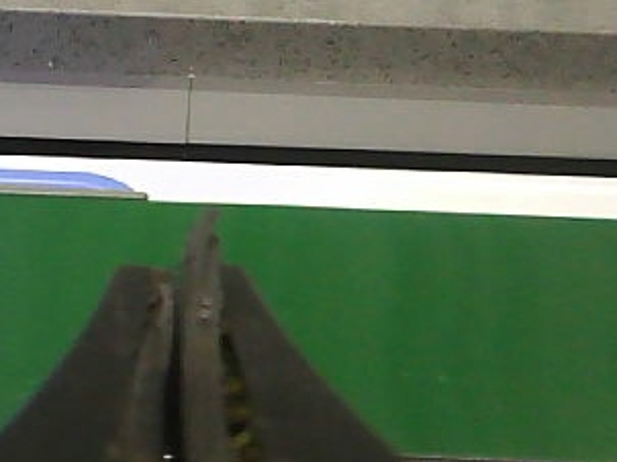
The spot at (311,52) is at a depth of 59.1 cm.
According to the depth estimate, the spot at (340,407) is 8.8 cm from the camera.
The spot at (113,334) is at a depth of 10.0 cm.
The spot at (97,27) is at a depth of 56.6 cm.
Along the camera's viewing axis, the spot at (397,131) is 63.4 cm out.
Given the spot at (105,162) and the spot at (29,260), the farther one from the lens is the spot at (105,162).
